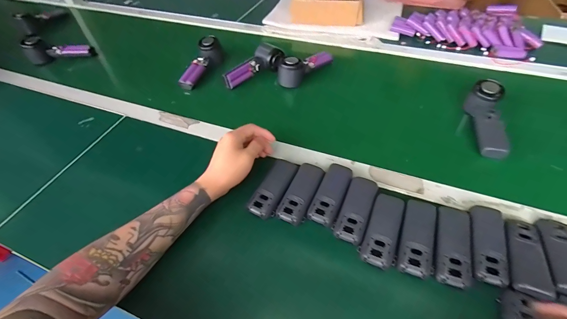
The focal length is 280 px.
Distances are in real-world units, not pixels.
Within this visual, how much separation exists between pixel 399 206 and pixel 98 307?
0.405m

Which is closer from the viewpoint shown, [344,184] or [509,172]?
[344,184]

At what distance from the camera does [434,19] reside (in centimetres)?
72.9

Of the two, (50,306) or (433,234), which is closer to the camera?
(50,306)

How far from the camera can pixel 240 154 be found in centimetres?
42.0

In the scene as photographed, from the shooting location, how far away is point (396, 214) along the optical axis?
401 mm

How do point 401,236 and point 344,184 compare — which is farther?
point 344,184

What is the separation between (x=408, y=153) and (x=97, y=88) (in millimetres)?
1160

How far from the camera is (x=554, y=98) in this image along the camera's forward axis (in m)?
0.740

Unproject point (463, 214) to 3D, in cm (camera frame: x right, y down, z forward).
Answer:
(25.6, 7.8, 39.0)

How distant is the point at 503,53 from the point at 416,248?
581 millimetres

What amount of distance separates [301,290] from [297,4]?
2.876 feet

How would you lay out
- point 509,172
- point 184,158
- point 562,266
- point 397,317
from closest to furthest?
point 562,266 → point 509,172 → point 397,317 → point 184,158

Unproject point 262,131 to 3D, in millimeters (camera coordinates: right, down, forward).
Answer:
(-37, -48, 480)

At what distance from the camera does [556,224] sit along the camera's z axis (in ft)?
1.268

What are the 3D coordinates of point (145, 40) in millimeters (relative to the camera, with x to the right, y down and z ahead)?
(-575, -496, 1149)

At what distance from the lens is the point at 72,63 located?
80.4cm

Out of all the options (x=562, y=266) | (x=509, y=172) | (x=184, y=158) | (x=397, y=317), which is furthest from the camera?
(x=184, y=158)

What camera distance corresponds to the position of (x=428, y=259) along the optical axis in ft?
1.174

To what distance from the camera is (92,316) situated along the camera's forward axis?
12.20 inches

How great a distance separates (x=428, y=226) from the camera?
38.4cm

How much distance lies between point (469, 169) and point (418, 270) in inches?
13.84

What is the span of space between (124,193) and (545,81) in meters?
1.334
